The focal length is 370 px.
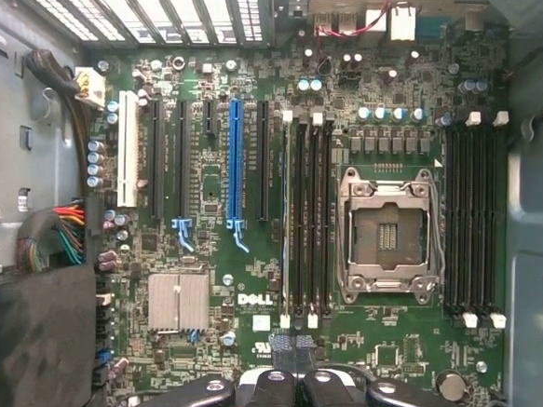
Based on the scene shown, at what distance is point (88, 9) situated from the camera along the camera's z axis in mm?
235

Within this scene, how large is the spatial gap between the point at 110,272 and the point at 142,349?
65 millimetres

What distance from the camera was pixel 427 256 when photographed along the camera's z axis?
27.4cm

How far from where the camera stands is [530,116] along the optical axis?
0.257 metres

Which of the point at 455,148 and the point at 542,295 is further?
the point at 455,148

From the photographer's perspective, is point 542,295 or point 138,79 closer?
point 542,295

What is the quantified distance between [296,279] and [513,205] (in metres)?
0.175

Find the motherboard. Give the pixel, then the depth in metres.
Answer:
(209, 183), 0.285 metres

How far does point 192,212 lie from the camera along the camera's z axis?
285mm

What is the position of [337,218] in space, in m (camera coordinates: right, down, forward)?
(0.050, 0.012, 0.280)

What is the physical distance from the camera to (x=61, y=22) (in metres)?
0.249

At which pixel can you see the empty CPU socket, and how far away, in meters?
[386, 230], 0.279 meters

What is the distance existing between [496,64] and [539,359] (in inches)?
8.53

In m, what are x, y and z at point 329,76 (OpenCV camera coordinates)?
(0.045, -0.098, 0.285)

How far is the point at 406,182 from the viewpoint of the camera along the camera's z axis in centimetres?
27.9

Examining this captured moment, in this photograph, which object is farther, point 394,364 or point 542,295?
point 394,364

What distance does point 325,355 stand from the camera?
0.280m

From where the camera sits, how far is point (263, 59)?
0.287 m

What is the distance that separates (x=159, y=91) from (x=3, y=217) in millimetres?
140
